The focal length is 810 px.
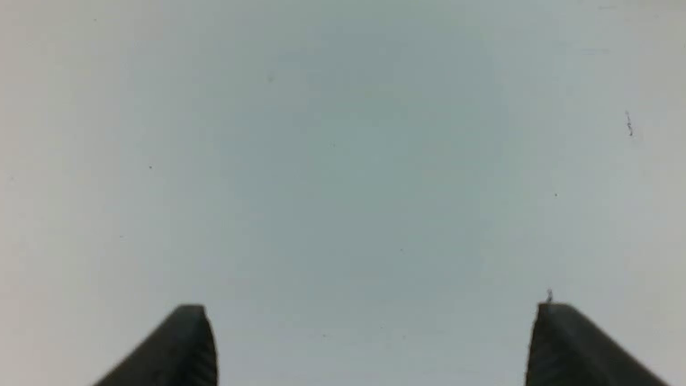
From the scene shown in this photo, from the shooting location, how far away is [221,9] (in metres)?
0.433

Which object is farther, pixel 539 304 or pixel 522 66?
pixel 522 66

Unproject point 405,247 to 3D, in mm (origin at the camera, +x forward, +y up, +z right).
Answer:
(304, -20, 23)

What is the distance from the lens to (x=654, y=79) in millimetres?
370

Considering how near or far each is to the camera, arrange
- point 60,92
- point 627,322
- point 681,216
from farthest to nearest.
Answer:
point 60,92 → point 681,216 → point 627,322

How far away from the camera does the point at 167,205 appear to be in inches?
12.86

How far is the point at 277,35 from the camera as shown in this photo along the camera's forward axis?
1.350 ft

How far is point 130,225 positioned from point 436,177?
122 millimetres

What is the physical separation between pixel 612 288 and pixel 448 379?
0.229ft

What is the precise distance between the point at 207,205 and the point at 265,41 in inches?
4.60

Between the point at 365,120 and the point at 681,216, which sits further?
the point at 365,120

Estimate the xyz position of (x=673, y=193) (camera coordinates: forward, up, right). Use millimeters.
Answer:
(317, 0, 129)

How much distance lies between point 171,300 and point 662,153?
204 millimetres

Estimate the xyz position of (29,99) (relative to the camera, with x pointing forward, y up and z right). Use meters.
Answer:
(0.383, 0.044, -0.147)

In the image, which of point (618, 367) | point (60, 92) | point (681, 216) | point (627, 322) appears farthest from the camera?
point (60, 92)

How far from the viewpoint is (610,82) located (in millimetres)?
370

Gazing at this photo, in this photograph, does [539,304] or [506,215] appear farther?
[506,215]

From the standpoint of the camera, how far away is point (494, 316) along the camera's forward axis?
279 mm

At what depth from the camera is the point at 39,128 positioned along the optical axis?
1.202 ft

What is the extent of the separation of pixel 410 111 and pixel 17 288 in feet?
0.578

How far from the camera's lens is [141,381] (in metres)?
0.093

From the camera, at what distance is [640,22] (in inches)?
15.94

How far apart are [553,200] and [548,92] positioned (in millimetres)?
71
